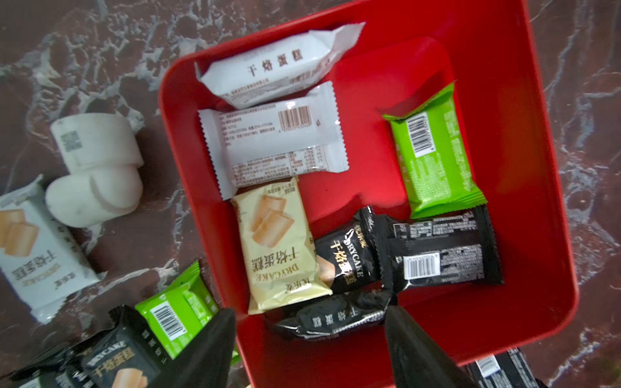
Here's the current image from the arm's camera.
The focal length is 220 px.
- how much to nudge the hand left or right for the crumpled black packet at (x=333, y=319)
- Best guess: 1.5 cm to the right.
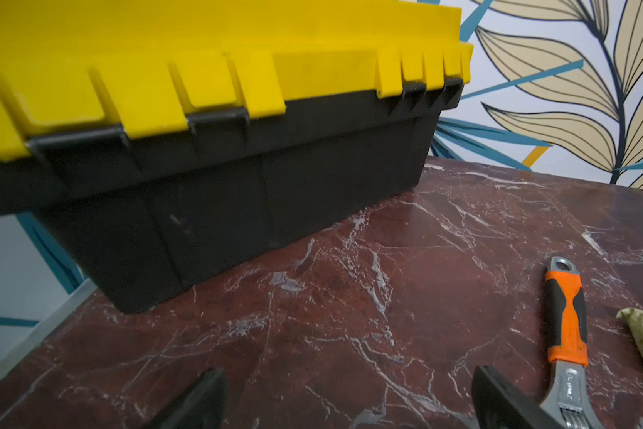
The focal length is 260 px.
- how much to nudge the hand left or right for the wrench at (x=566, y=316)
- Best guess: 17.4 cm to the right.
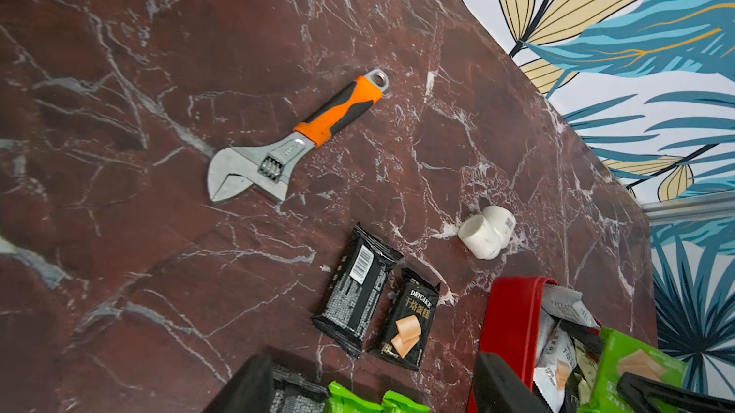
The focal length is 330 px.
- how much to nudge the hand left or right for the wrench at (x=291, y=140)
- Best guess: 6.4 cm to the left.
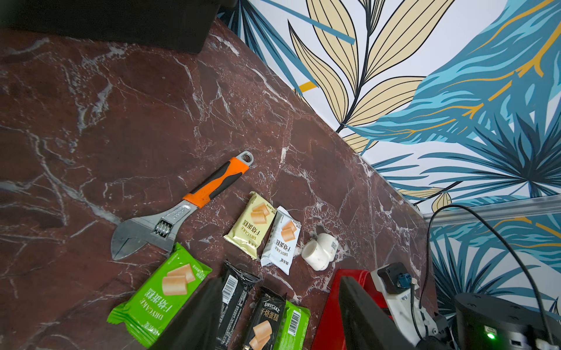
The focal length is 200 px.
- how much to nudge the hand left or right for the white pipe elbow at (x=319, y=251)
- Best guess: 6.4 cm to the right.
